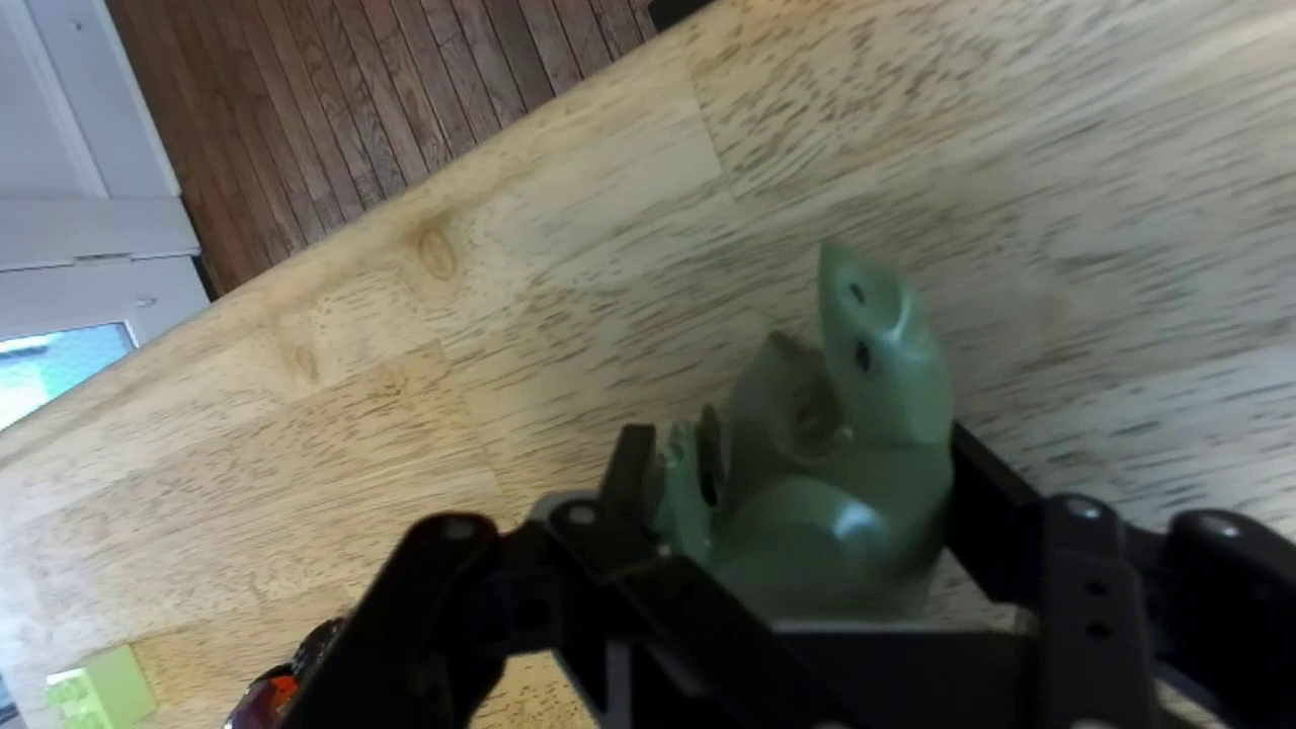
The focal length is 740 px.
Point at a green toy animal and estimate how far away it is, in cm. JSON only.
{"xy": [890, 475], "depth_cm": 13.3}
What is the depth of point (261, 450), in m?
0.264
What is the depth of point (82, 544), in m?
0.326
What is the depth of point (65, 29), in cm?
157.7
